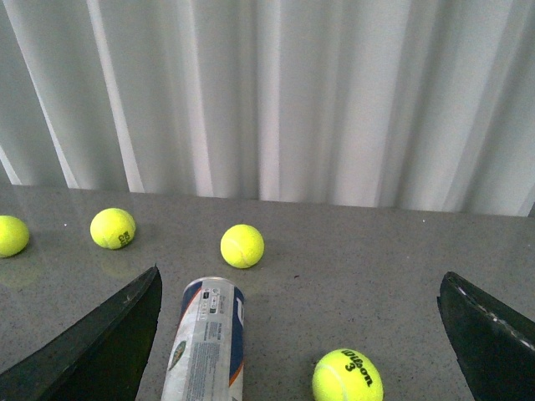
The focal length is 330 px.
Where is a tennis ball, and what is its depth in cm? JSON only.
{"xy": [348, 376], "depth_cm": 30.6}
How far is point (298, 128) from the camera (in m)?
0.637
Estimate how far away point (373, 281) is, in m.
0.504
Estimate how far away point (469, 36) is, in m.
0.530
